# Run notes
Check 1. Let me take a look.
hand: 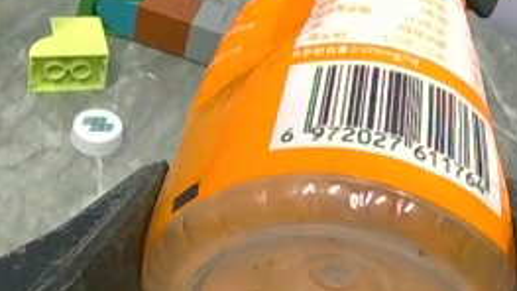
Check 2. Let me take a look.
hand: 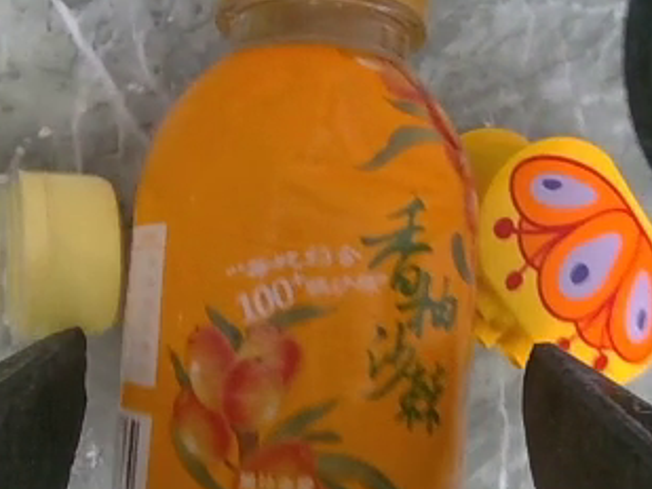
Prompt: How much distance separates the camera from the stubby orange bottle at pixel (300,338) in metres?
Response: 0.123 m

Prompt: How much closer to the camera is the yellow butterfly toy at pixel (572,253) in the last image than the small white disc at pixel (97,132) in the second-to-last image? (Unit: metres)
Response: 0.289 m

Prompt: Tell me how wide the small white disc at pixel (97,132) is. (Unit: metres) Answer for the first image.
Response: 0.031 m

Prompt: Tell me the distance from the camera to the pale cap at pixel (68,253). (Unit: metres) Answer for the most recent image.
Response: 0.140 m

